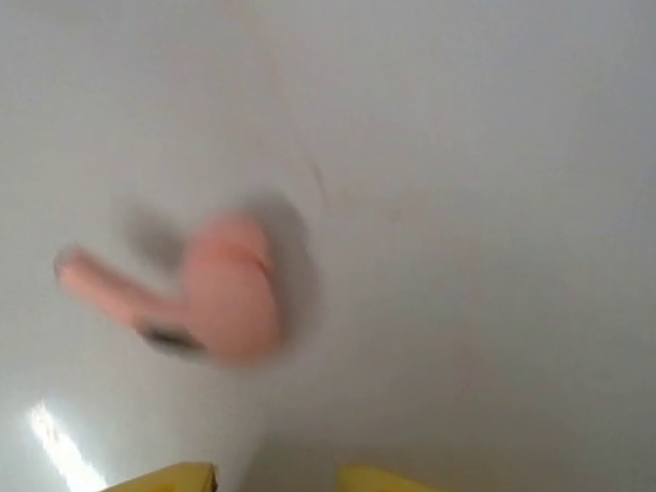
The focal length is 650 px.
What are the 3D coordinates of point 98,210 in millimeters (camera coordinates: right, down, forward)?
(-38, -6, 106)

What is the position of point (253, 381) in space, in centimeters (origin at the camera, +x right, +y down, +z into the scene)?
(-1.2, 2.1, 9.9)

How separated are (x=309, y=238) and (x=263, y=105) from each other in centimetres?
2.3

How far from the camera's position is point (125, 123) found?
0.351 ft

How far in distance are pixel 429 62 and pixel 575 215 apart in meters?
0.031

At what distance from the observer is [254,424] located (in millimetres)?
98

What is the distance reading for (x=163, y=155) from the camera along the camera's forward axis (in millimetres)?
105

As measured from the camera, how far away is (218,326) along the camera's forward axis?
9.2 cm

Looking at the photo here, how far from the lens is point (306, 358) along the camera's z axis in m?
0.098

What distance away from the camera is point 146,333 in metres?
0.095

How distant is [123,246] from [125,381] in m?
0.022

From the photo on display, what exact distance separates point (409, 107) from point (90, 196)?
5.4cm

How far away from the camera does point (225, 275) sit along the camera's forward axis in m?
0.092

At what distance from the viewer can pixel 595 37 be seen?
0.318ft

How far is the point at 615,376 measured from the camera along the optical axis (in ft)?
0.299

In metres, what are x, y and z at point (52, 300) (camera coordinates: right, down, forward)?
(-0.046, 0.009, 0.105)

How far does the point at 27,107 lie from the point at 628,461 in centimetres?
10.9

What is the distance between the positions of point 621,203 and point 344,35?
0.047 metres
